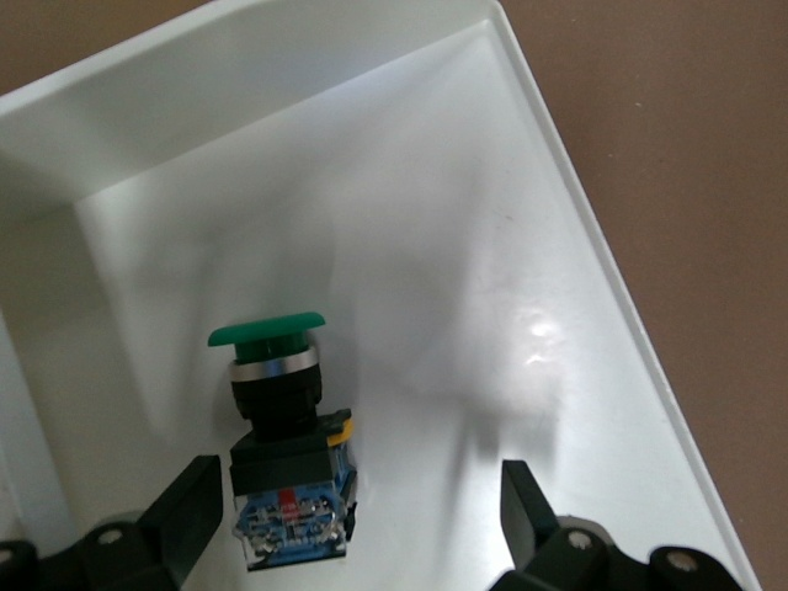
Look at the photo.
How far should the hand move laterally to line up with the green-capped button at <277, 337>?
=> Estimate: 2.7cm left.
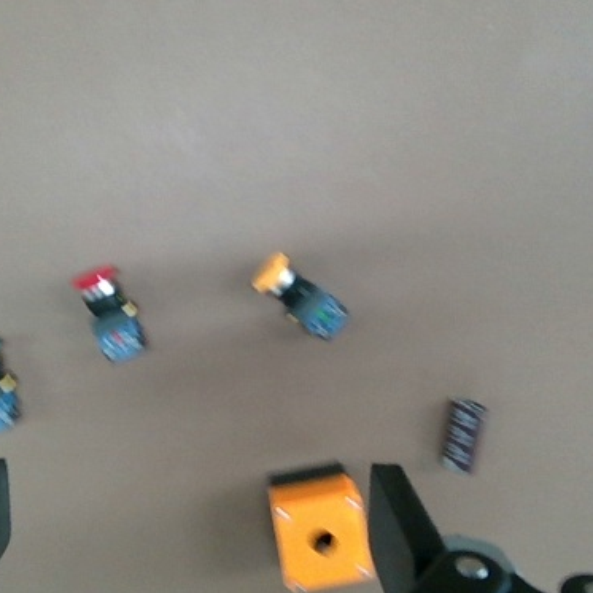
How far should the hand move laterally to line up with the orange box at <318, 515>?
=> Estimate: 8.4cm right.
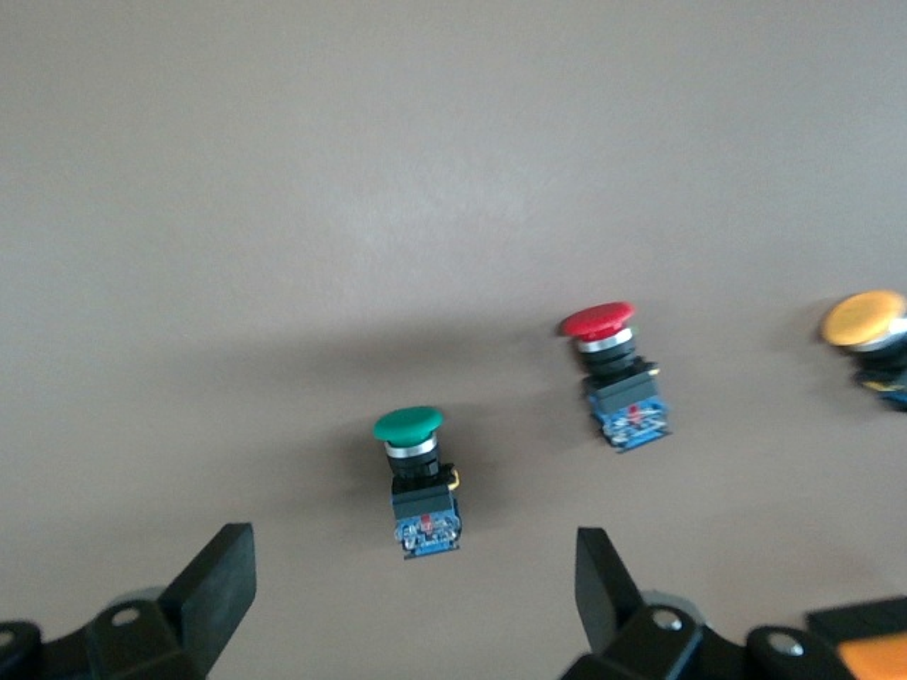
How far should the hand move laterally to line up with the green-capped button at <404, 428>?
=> Estimate: 1.7cm left.
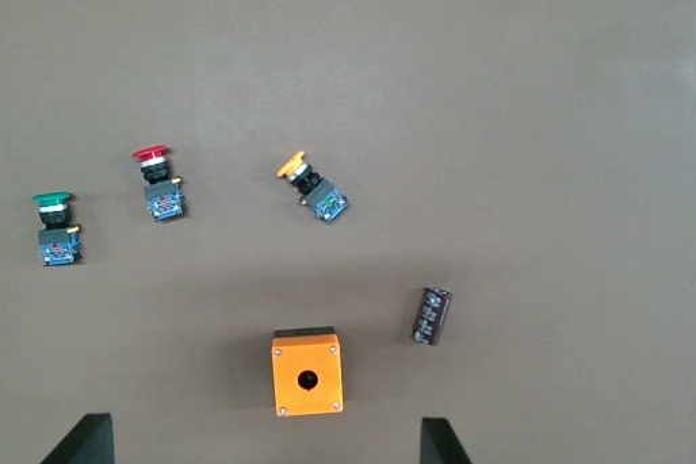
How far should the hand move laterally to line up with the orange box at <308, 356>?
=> Estimate: 1.6cm right.
